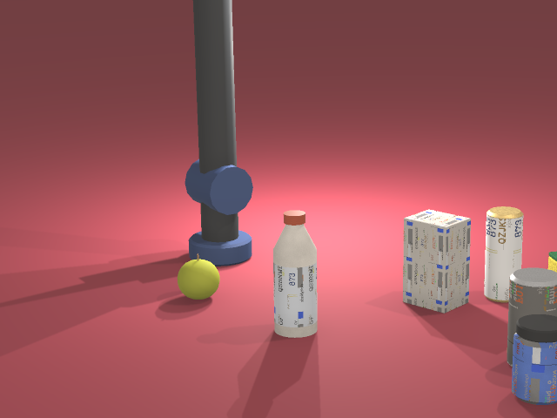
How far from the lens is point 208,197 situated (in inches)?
80.46

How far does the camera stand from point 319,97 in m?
3.463

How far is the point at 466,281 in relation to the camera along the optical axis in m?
1.879

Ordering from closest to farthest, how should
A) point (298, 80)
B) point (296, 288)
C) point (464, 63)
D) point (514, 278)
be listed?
point (514, 278) → point (296, 288) → point (298, 80) → point (464, 63)

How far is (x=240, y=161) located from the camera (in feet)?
9.092

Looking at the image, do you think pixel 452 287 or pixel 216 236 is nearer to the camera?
pixel 452 287

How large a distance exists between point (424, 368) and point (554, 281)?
7.91 inches

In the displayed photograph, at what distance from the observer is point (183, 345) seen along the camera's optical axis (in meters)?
1.748

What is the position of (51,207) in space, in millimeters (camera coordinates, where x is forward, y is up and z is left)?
(2434, 2, 429)

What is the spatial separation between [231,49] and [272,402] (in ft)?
2.203

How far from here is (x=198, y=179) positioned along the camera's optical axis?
2067 mm

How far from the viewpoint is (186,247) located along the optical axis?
217.6cm

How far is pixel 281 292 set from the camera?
69.22 inches

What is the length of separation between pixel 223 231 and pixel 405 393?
0.586m

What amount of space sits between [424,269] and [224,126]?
407 mm

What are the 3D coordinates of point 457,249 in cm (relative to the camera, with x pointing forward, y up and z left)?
(184.7, -5.8, -25.7)

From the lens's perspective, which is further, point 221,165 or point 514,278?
point 221,165
